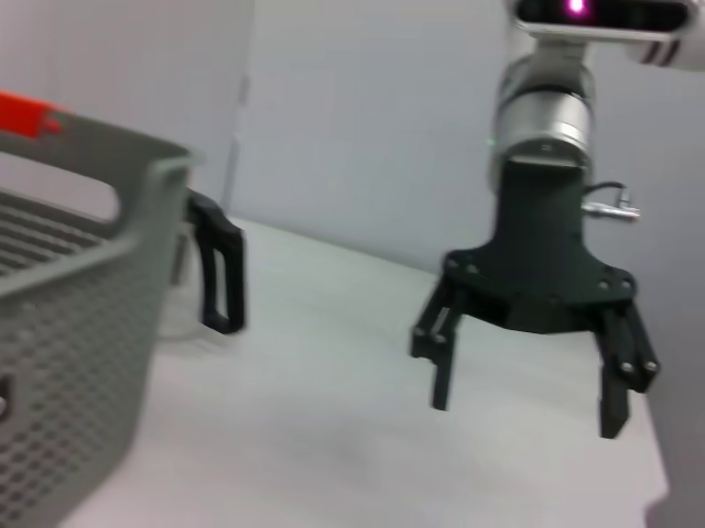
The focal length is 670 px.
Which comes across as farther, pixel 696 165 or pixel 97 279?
pixel 696 165

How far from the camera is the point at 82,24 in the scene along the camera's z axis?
62.2 cm

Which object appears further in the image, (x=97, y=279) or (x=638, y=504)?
(x=638, y=504)

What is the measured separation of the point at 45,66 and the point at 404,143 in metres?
0.463

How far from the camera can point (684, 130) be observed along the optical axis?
82.3 centimetres

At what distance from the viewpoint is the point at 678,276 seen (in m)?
0.862

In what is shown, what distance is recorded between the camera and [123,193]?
0.410 metres

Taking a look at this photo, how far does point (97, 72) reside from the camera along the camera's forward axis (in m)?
0.661

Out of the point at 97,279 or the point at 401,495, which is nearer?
the point at 97,279

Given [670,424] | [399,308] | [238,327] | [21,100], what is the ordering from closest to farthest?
[21,100] → [238,327] → [399,308] → [670,424]

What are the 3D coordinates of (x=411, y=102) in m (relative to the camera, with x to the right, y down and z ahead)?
(0.087, -0.220, 0.890)

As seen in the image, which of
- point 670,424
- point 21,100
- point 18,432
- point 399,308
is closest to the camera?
point 18,432

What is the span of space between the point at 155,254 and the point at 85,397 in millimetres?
79

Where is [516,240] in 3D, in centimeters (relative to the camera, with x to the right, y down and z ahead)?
(9.7, -1.6, 38.1)

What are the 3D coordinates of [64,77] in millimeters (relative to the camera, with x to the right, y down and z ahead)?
(-257, -176, 621)

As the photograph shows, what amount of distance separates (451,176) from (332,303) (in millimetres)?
288

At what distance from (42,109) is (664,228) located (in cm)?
73.4

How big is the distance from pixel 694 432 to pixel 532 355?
0.351m

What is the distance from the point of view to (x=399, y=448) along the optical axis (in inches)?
18.96

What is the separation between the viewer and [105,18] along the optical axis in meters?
0.649

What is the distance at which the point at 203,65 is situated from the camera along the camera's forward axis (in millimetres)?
833

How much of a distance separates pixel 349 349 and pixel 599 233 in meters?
0.430

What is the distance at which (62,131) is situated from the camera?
41.8 centimetres
